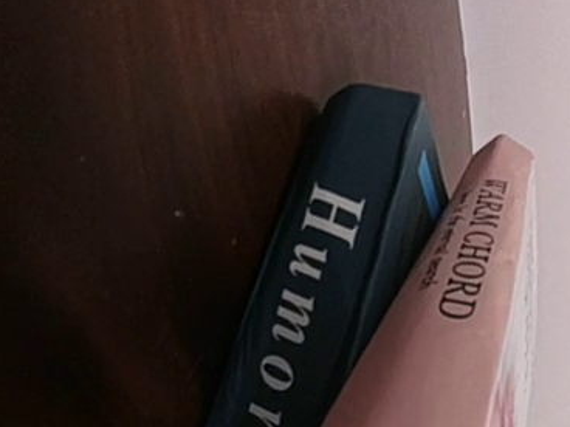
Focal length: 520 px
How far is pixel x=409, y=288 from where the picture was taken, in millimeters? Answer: Roughly 149 millimeters.
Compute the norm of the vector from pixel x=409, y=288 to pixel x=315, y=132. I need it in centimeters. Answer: It comes to 7.2 centimeters.
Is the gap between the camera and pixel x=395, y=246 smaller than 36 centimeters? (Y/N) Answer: Y.
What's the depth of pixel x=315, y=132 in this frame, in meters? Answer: Depth: 0.191 meters.
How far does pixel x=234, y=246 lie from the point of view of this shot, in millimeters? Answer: Somewhere near 154 millimeters.
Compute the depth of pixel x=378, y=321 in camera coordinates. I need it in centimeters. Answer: 15.4 centimeters or so.
